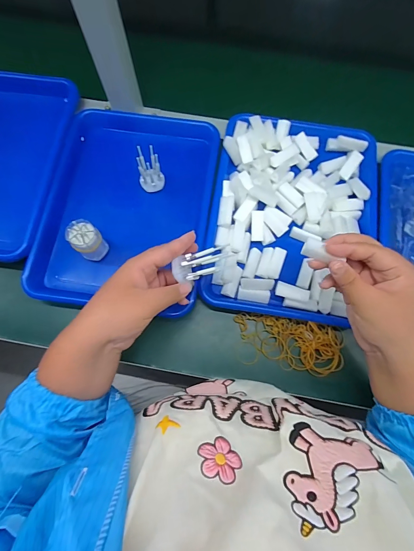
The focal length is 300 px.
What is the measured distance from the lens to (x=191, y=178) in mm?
487

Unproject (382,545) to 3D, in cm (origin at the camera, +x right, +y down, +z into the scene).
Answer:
(10.6, 16.3, 17.9)

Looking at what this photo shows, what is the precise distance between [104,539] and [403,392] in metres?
0.308

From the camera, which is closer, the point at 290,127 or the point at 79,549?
the point at 79,549

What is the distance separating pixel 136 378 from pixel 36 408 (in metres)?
0.252

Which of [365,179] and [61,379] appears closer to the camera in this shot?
[61,379]

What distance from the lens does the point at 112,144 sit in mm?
525

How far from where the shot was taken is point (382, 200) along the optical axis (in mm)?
458

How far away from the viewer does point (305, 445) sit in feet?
0.787

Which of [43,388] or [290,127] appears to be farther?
[290,127]

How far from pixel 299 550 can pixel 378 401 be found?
22.6cm

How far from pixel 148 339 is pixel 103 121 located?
374 mm

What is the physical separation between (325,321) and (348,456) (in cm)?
22.0

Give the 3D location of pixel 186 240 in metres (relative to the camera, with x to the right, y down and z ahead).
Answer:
(-0.025, -0.043, 0.368)

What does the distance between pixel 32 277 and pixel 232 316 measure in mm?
297

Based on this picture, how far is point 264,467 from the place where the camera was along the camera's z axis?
0.234 meters

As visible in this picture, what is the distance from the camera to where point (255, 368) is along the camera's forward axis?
1.389 ft

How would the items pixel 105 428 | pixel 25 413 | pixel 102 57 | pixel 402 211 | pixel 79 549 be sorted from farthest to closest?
pixel 402 211 → pixel 102 57 → pixel 25 413 → pixel 105 428 → pixel 79 549

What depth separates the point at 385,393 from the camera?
1.093 ft

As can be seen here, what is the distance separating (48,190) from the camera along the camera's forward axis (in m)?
0.464

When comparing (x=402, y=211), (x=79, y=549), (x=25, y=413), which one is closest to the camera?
(x=79, y=549)

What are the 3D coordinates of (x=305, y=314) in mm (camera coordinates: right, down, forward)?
(142, 56, 427)

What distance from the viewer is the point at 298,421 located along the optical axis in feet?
0.853
